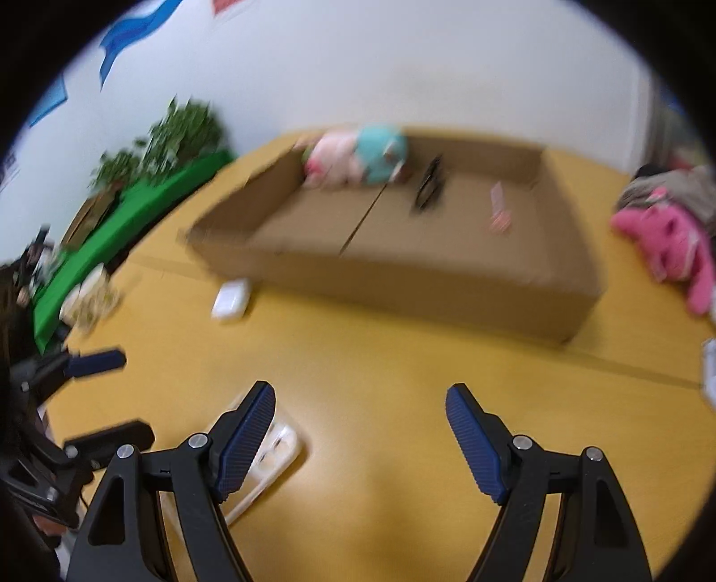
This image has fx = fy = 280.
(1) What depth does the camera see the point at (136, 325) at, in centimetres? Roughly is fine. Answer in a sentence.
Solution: The distance from the camera to the point at (136, 325) is 32 centimeters.
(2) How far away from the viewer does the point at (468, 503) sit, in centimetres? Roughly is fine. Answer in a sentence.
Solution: The point at (468, 503) lies at roughly 14 centimeters from the camera.
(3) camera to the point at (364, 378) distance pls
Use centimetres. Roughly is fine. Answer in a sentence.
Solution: The distance from the camera to the point at (364, 378) comes out to 22 centimeters.
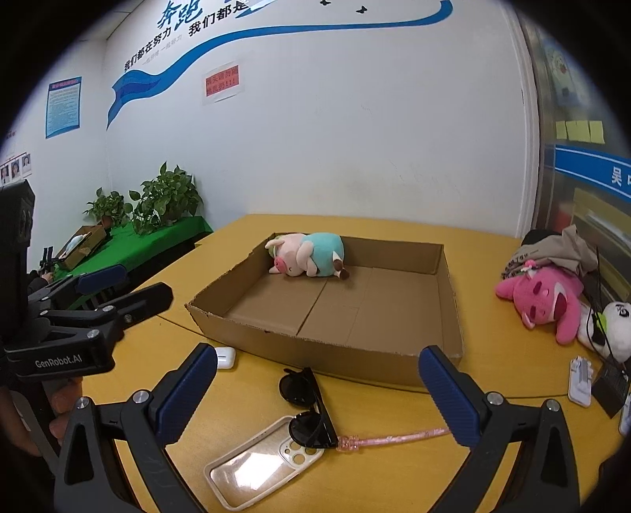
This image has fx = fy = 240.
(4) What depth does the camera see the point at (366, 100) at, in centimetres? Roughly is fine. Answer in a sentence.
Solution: The distance from the camera to the point at (366, 100) is 80 centimeters.
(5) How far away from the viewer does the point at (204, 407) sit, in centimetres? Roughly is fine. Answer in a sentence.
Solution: The point at (204, 407) lies at roughly 29 centimeters from the camera.
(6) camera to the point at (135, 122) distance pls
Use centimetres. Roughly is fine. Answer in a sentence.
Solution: The distance from the camera to the point at (135, 122) comes out to 116 centimeters.
